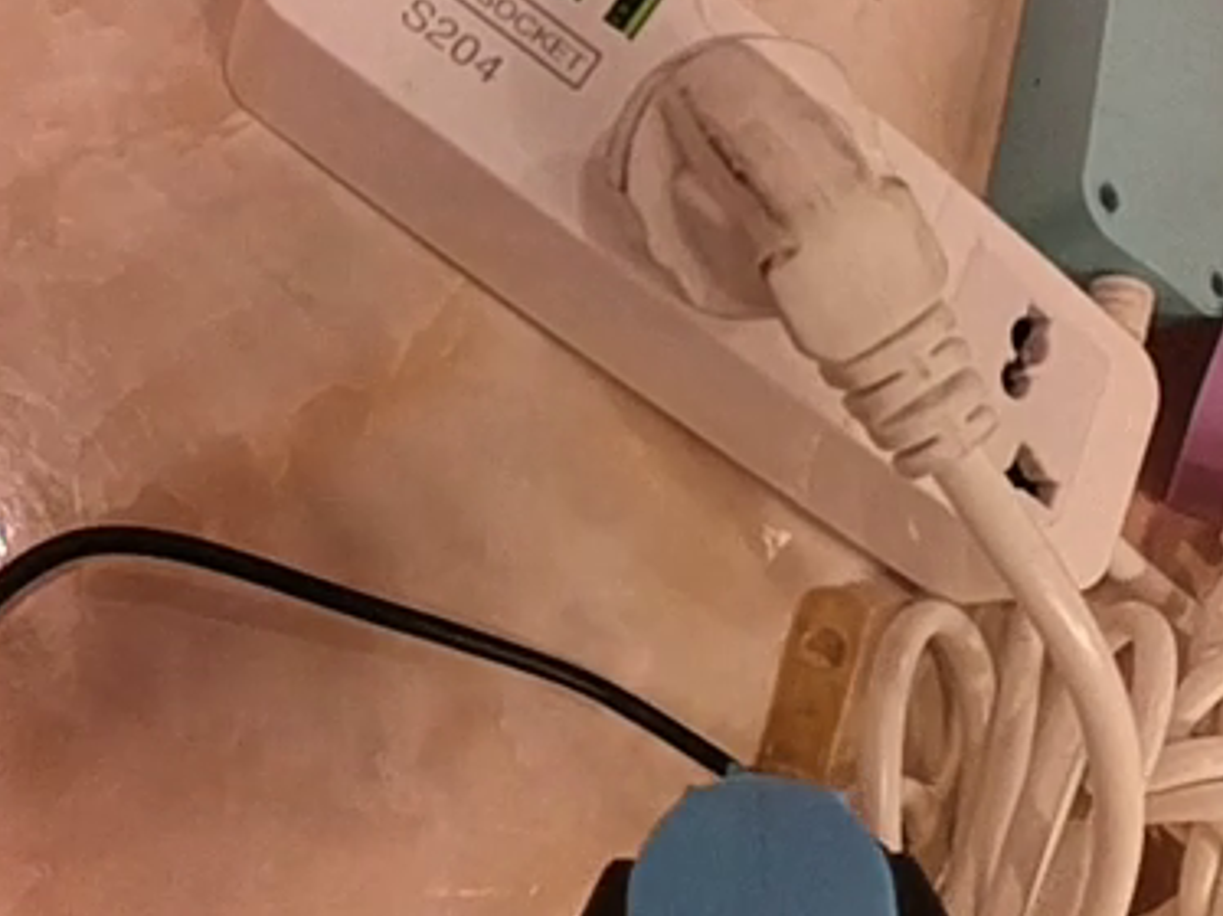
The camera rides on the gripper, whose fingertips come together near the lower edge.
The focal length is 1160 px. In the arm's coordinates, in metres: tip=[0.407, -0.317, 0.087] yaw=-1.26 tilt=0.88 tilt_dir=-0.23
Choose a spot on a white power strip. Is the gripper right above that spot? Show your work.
White power strip: pixel (459, 14)
Spot straight below the gripper: (482, 801)
Offset right in the image ≈ -0.018 m
Offset up in the image ≈ 0.104 m
Image right, in the arm's axes = (cos(yaw), sin(yaw)) = (cos(-1.26), sin(-1.26)) = (0.306, -0.952)
Image up, in the arm's axes = (-sin(yaw), cos(yaw)) = (0.952, 0.306)
Move = offset right × image right + offset up × image up = -0.018 × (0.306, -0.952) + 0.104 × (0.952, 0.306) = (0.093, 0.049) m
Goal = tip + move = (0.407, -0.317) + (0.093, 0.049) = (0.500, -0.268) m
Distance to move = √(0.093² + 0.049²) = 0.105 m
Lined up (within 0.02 m)? 0.105 ≥ 0.02, so no
